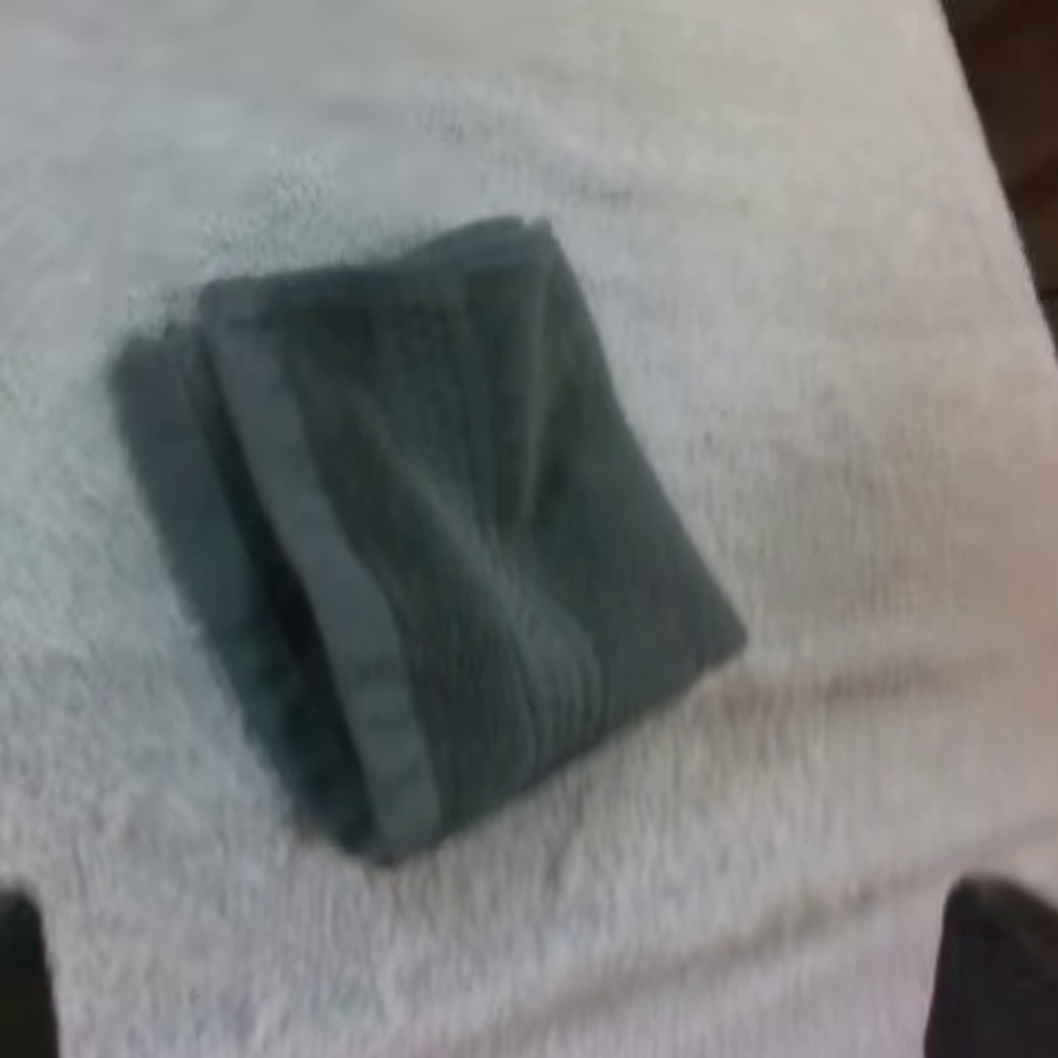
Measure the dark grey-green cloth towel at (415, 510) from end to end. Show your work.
True size ≈ 12.5 cm
Endpoints: (300, 271), (544, 777)
Size in the image = √((544 − 300)² + (777 − 271)²) = 562 px
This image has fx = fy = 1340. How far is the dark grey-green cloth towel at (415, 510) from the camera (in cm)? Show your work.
Distance from the camera = focal length × true size / size in the image = 1340 × 12.5 / 562 = 29.8 cm
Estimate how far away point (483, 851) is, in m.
0.304
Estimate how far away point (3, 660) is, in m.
0.256
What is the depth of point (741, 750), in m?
0.358
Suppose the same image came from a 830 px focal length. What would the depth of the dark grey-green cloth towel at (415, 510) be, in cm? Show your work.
Distance from the camera = focal length × true size / size in the image = 830 × 12.5 / 562 = 18.5 cm
